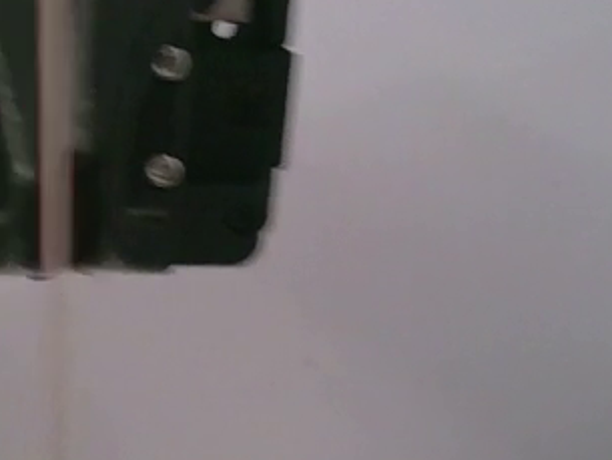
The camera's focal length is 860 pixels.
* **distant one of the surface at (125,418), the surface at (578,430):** surface at (578,430)
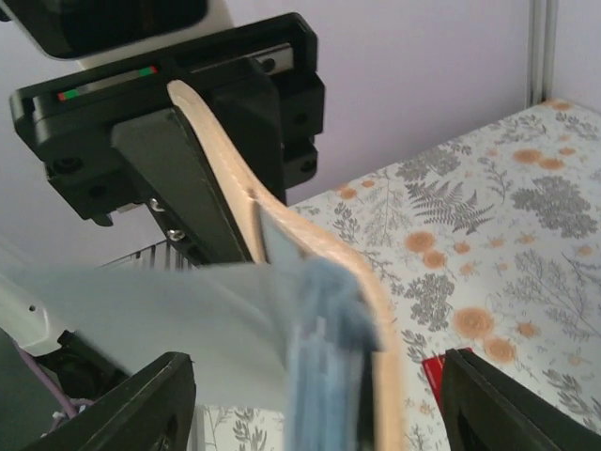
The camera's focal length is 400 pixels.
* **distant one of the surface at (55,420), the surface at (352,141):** surface at (352,141)
